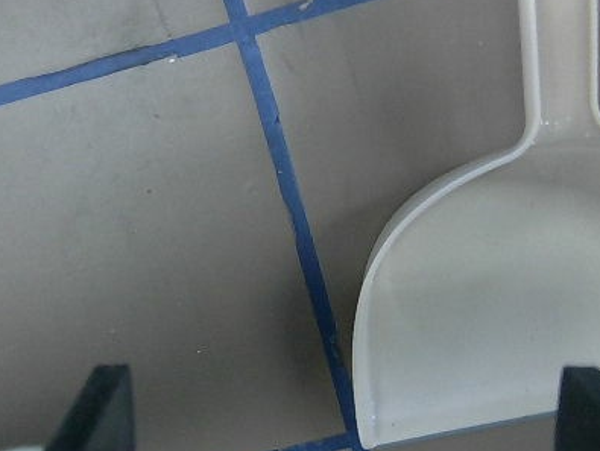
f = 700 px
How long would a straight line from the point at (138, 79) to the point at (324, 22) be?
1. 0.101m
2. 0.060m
1
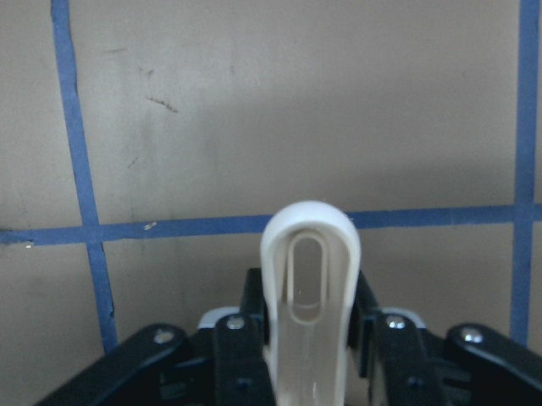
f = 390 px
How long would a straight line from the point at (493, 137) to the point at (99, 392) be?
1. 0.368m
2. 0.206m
2
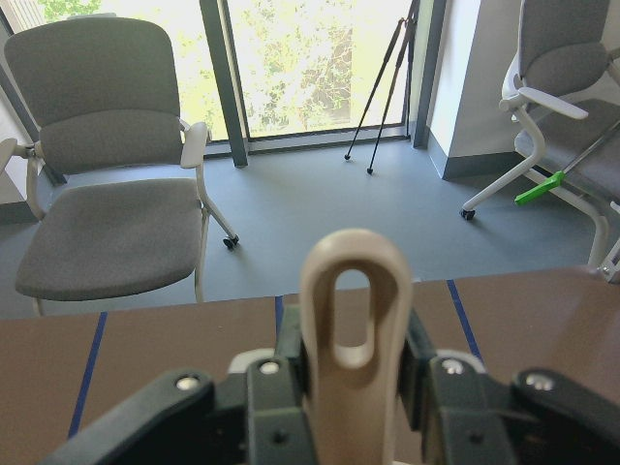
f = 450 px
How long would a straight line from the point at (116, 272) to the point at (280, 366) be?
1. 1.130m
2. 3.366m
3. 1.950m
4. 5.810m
1
